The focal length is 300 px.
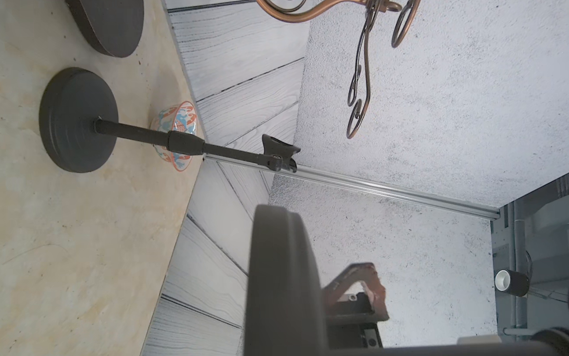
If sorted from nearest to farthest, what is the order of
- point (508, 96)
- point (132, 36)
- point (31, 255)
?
point (31, 255) < point (132, 36) < point (508, 96)

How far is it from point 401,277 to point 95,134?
2.725 feet

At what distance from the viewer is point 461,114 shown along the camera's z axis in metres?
0.664

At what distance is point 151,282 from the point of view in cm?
64.2

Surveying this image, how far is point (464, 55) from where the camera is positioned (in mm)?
551

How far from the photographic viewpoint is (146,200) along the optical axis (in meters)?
0.564

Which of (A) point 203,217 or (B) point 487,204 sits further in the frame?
(B) point 487,204

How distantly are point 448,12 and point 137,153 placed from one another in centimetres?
55.3

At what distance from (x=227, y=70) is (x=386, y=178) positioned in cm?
55.9

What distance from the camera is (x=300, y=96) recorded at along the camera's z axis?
70.3 cm

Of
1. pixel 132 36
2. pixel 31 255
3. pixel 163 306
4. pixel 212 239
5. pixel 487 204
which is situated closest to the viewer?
pixel 31 255

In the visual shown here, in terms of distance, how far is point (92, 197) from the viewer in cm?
40.8

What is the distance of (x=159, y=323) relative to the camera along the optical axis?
749 millimetres

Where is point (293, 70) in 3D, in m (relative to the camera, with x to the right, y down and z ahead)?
(0.019, -0.207, 0.641)

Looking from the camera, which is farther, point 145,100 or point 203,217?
point 203,217

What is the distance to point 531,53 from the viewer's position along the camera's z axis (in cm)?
52.6

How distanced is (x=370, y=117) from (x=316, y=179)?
28.2cm

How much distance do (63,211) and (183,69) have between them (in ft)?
1.236

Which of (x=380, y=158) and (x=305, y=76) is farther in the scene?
(x=380, y=158)

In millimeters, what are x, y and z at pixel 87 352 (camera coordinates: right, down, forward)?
(-313, 259, 444)

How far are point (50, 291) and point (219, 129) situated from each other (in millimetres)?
570

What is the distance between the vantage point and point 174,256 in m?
0.818

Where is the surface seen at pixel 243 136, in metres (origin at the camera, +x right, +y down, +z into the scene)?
(-0.117, -0.107, 0.860)
